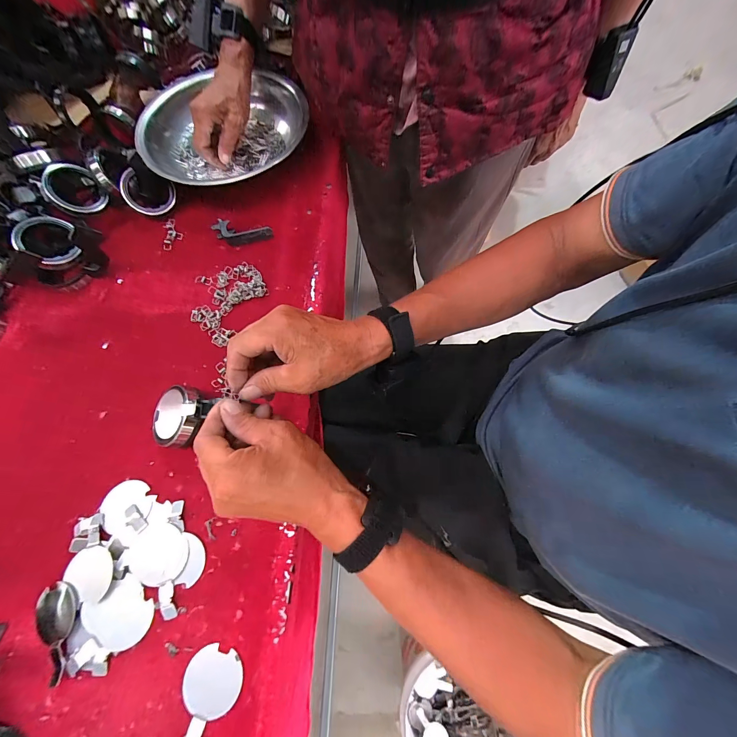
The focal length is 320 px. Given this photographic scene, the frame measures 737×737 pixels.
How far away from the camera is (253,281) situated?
442 millimetres

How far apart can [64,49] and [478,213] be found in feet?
2.484

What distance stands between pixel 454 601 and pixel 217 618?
240 millimetres

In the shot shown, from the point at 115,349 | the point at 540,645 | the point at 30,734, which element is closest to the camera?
the point at 540,645

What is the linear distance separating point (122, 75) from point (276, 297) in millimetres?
450

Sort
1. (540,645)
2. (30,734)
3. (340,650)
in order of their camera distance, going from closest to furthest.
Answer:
1. (540,645)
2. (30,734)
3. (340,650)

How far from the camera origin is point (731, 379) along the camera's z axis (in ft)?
0.571

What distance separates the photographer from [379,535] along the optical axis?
9.85 inches

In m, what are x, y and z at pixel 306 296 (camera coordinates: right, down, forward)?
(-0.086, -0.101, 0.442)

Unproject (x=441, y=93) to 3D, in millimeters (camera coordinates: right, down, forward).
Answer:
(87, -325, 375)

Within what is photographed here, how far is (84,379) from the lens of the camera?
1.340 feet

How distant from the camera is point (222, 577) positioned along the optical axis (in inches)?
13.01

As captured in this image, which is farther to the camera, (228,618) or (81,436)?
(81,436)

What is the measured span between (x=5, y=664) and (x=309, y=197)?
2.064 ft

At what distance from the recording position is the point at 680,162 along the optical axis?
0.228 meters

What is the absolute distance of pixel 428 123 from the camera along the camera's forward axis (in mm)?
402

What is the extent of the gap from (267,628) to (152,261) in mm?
488

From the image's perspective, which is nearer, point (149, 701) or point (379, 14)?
point (149, 701)

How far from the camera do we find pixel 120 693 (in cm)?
30.0

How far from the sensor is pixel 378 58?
36.0 centimetres

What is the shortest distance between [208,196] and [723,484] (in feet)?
1.969

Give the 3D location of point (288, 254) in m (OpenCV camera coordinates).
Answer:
(-0.116, -0.166, 0.464)

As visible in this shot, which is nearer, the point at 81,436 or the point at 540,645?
the point at 540,645
